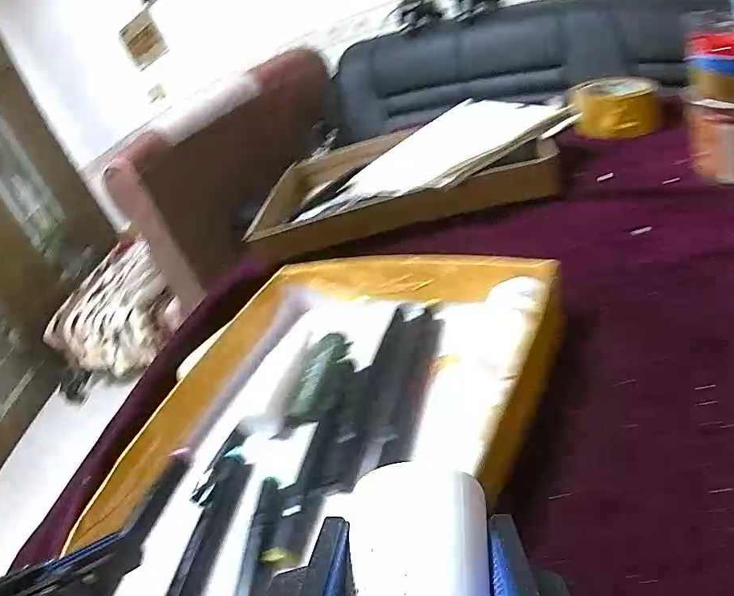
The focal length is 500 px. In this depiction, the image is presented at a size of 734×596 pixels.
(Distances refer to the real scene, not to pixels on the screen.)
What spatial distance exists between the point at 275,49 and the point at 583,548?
219.0 cm

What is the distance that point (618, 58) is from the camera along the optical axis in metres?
1.174

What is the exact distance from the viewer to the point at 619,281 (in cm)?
30.5

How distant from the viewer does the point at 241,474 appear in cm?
27.8

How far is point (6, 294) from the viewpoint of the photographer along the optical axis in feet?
8.169

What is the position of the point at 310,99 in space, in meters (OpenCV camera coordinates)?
(-0.220, -0.764, 1.768)

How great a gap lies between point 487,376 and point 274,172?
1520 millimetres

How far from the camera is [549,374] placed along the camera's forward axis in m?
0.267

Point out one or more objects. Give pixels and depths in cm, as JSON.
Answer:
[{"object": "purple bench", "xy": [689, 379], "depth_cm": 22.2}, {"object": "white bottle", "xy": [416, 556], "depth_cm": 9.3}]

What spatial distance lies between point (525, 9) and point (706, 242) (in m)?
1.368

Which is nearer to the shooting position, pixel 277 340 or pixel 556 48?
pixel 277 340

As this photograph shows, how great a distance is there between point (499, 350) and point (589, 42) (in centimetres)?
135.0

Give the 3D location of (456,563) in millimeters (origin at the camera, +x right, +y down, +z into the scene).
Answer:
(19, 56, 92)

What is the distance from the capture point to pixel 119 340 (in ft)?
6.111

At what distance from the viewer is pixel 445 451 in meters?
0.246

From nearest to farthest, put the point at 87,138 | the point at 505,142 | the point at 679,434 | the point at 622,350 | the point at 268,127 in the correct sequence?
the point at 679,434 → the point at 622,350 → the point at 505,142 → the point at 268,127 → the point at 87,138

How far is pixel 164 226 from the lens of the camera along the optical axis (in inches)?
52.91

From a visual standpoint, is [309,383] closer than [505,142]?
Yes
